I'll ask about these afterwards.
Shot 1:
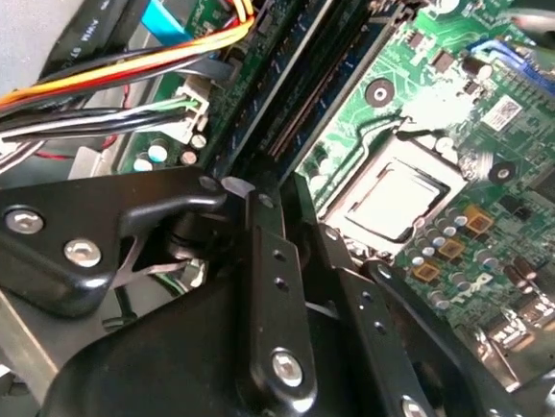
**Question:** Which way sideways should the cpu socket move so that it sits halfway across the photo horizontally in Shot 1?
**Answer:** left

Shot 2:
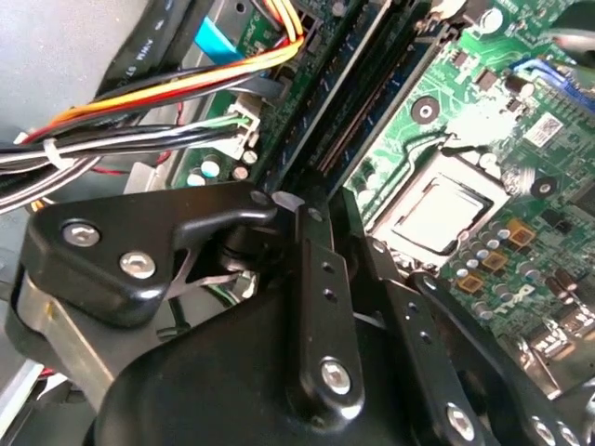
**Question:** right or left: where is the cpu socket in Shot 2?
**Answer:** right

